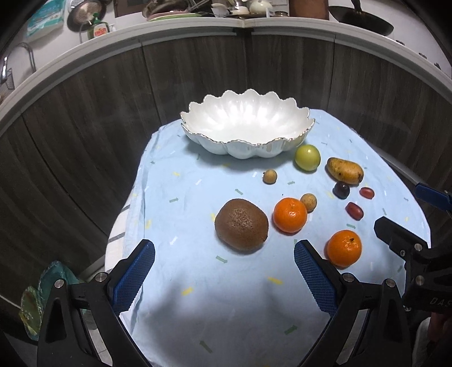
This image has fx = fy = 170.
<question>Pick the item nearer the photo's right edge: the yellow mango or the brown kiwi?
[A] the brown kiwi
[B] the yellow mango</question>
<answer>[B]</answer>
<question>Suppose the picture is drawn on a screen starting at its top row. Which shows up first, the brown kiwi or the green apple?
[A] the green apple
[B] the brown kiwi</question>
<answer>[A]</answer>
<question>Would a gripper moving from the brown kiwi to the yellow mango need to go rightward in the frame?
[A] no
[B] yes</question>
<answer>[B]</answer>
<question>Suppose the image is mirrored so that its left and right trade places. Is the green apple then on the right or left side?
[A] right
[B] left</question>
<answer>[B]</answer>
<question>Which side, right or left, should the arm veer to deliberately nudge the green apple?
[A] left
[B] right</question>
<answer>[B]</answer>
